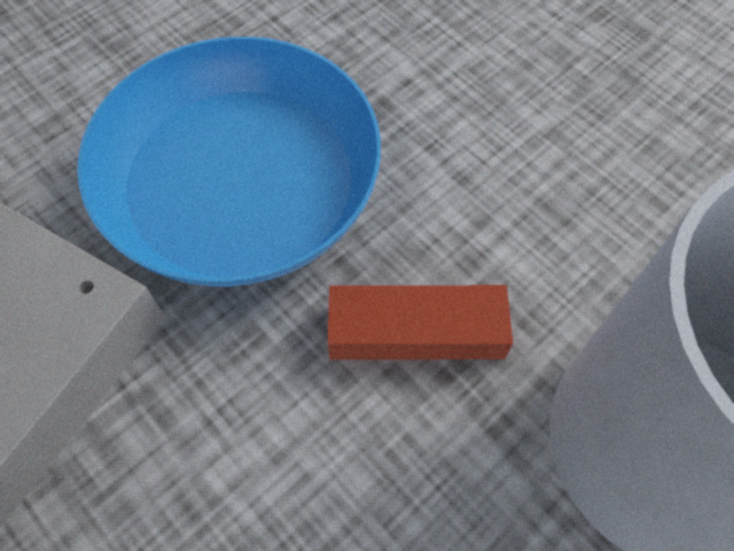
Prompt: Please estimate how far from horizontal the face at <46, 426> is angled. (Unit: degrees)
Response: 90

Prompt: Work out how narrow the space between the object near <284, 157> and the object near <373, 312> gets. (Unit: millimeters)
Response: 11

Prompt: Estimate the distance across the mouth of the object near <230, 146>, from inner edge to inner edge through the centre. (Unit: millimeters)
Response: 113

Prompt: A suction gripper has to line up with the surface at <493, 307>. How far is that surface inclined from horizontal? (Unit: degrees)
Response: 0

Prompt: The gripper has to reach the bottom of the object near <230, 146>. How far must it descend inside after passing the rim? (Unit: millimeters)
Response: 21

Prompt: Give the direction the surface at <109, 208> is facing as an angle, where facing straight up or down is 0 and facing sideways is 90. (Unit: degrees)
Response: 58

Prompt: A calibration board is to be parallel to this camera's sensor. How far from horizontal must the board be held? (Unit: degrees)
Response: 27

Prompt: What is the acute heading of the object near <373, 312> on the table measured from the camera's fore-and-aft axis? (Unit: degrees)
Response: 89

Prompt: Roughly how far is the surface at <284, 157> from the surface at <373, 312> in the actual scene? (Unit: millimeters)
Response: 84

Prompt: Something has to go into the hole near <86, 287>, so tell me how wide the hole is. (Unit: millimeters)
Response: 5

